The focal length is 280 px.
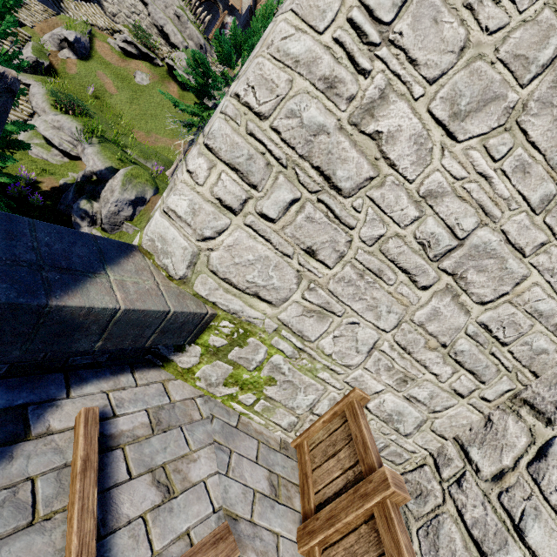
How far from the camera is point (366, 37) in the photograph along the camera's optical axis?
6.88 ft

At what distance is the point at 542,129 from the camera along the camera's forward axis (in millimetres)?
2342

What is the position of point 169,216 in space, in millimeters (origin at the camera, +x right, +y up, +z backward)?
(-1067, 608, -2721)

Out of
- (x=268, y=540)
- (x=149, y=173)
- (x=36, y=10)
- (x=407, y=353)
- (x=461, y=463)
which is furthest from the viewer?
(x=36, y=10)

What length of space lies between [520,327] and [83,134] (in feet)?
57.5

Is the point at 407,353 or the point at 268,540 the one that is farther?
the point at 407,353

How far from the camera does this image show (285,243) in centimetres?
269

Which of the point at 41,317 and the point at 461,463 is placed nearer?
the point at 41,317

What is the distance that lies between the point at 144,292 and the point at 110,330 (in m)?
0.39

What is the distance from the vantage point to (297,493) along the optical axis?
3.20 metres

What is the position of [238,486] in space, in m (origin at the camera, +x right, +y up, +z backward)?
(-0.40, -2.07, -2.78)

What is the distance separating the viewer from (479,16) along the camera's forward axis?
6.75ft

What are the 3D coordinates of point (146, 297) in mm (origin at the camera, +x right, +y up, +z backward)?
(-1136, -161, -2400)

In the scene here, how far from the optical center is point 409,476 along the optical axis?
387 cm

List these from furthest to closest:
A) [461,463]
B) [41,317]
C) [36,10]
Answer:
[36,10] > [461,463] > [41,317]

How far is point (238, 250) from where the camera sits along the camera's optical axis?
2.71 meters

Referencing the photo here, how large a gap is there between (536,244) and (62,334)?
4.19m

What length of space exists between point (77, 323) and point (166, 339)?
2.94ft

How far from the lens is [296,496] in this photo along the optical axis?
315 cm

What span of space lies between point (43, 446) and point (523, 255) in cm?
446

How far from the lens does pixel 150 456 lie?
96.9 inches

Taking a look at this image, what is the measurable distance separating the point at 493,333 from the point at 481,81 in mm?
2484

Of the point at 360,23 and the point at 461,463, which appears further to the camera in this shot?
the point at 461,463
